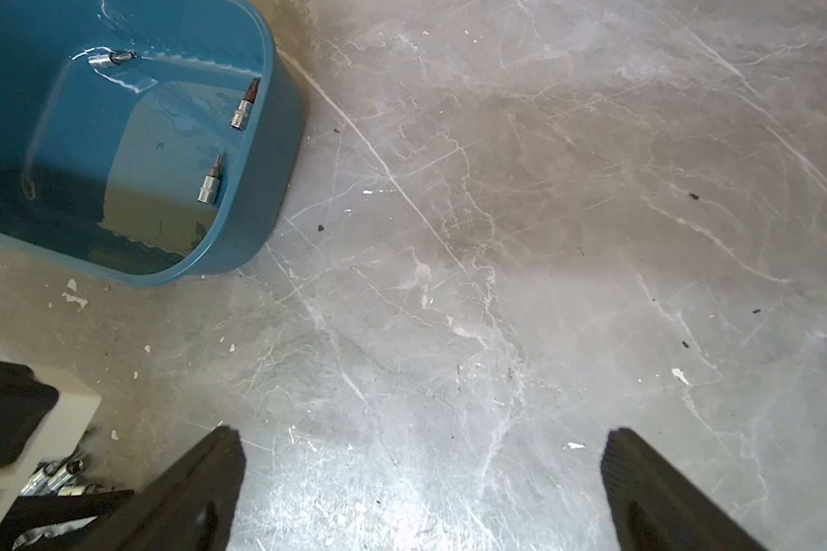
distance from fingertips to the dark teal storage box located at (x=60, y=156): 0.368 metres
